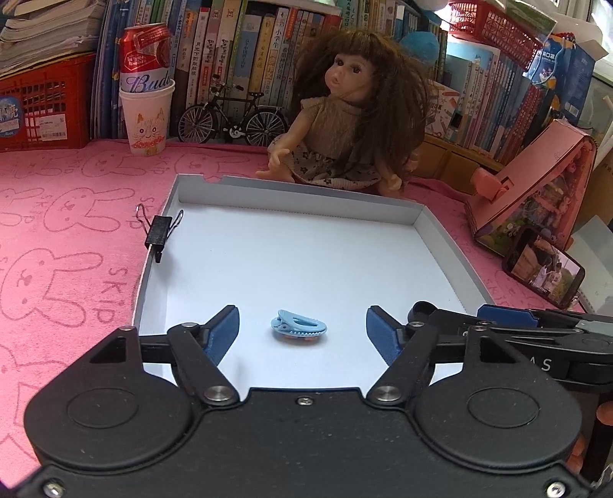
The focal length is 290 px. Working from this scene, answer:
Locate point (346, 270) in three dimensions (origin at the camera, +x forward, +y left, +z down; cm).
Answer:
(26.3, -3.8, 2.7)

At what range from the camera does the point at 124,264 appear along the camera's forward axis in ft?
0.656

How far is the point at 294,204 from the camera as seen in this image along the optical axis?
30.5 cm

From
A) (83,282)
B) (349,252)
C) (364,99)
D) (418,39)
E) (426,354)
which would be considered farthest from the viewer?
(418,39)

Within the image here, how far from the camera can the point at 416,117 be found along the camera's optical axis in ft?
1.039

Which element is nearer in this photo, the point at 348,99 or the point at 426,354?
the point at 426,354

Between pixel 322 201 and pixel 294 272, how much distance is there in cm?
9.9

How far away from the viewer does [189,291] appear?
7.83 inches

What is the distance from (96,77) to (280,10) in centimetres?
28.9

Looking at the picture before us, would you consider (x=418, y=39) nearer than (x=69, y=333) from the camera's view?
No

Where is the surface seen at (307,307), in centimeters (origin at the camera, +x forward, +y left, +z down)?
(22.0, -0.2, 5.1)

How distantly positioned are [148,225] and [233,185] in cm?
9.4

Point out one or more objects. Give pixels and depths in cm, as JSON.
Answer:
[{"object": "binder clip", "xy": [159, 231], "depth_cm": 19.0}, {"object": "pink table", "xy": [69, 237], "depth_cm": 19.9}, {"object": "white tray", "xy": [441, 237], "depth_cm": 31.2}, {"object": "doll", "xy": [344, 127], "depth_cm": 34.4}]

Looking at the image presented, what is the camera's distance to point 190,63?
0.335 meters

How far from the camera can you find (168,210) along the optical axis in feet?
0.736

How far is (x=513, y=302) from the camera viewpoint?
29.9 centimetres

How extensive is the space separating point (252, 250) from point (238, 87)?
27.9cm

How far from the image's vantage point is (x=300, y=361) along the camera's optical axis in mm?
183
